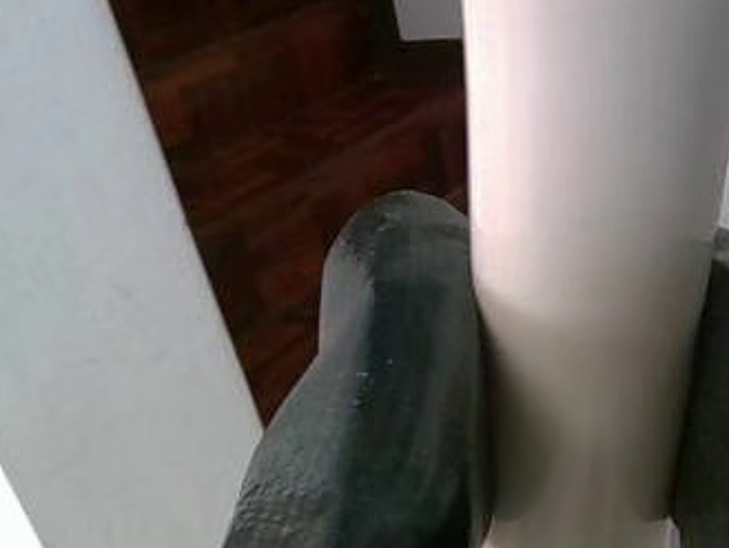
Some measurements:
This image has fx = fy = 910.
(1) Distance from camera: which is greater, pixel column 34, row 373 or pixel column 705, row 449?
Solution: Pixel column 34, row 373.
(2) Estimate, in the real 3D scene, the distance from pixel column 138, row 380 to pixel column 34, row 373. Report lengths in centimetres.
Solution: Approx. 6.3 cm.
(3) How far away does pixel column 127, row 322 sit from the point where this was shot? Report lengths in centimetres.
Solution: Approx. 56.1 cm.
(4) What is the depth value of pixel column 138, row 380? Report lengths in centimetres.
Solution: Approx. 57.1 cm.
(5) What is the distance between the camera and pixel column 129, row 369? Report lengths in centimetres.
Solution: Approx. 56.6 cm.
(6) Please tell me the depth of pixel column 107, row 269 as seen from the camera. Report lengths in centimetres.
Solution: Approx. 54.8 cm.
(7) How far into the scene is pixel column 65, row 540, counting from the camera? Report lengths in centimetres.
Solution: Approx. 55.1 cm.
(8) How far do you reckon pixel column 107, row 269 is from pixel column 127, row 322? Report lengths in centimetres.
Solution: Approx. 3.5 cm.
